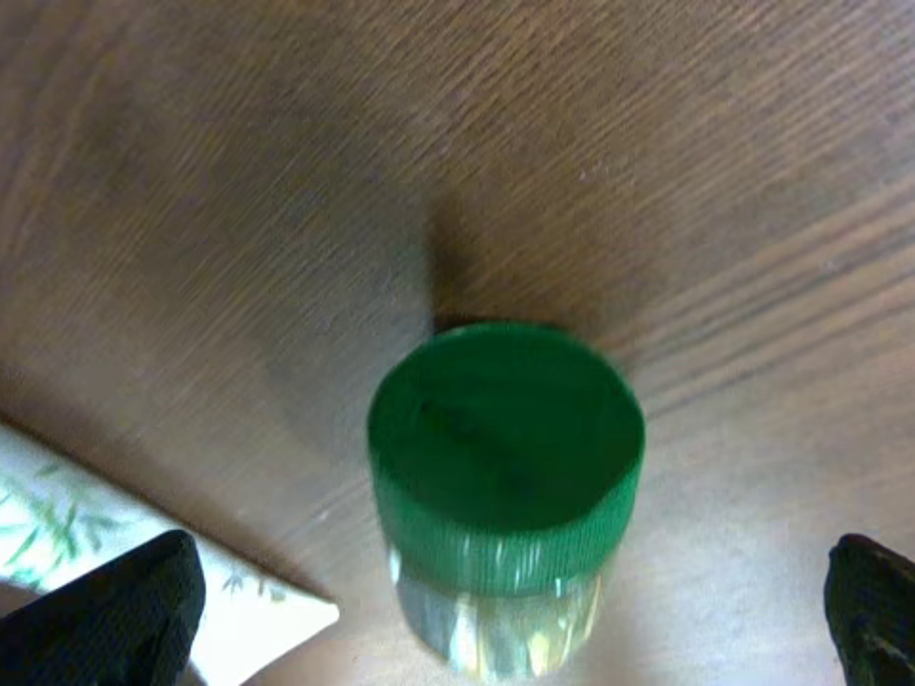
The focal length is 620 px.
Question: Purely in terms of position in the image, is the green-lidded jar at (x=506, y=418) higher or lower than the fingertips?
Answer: higher

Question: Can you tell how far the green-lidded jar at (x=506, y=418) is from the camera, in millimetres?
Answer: 143

